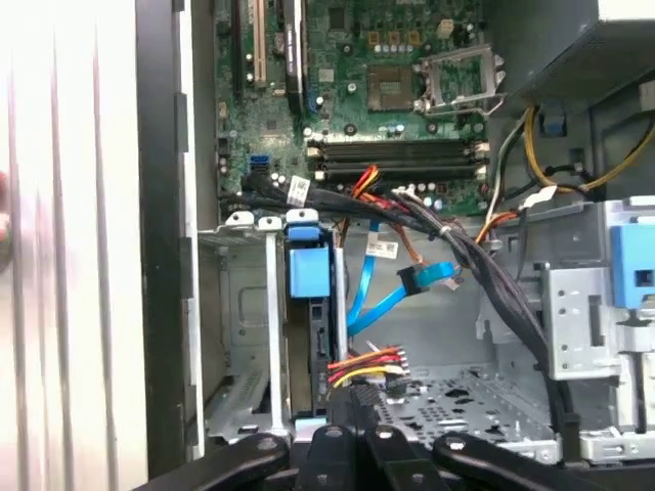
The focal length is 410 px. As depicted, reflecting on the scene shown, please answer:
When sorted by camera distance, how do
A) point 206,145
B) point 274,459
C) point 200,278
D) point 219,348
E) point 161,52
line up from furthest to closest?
point 219,348, point 206,145, point 200,278, point 161,52, point 274,459

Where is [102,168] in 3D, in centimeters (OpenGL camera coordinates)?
(-20.9, 7.7, -38.0)

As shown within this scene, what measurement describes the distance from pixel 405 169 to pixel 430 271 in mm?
155

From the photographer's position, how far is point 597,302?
0.223m

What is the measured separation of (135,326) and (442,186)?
1.017 feet

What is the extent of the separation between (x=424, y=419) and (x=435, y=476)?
0.689 ft

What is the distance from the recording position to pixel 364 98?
0.371 m

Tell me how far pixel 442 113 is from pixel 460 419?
0.838 ft

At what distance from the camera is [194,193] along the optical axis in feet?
0.697

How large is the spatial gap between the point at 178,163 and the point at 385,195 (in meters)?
0.168

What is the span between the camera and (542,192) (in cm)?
29.1

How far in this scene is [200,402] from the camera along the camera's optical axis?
20.9cm

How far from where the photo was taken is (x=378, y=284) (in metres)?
0.382

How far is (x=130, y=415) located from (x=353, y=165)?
0.309 m

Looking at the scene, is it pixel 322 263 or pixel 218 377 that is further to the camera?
pixel 218 377

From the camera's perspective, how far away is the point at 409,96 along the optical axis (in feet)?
1.215

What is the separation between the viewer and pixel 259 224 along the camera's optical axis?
221mm

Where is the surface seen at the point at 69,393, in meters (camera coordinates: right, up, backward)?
(-0.238, -0.133, -0.373)

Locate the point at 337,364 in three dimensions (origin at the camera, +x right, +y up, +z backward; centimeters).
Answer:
(0.7, -6.3, -22.2)

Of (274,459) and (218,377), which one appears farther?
(218,377)

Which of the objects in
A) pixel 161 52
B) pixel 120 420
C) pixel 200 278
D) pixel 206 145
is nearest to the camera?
pixel 161 52

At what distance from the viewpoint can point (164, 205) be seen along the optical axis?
0.674ft
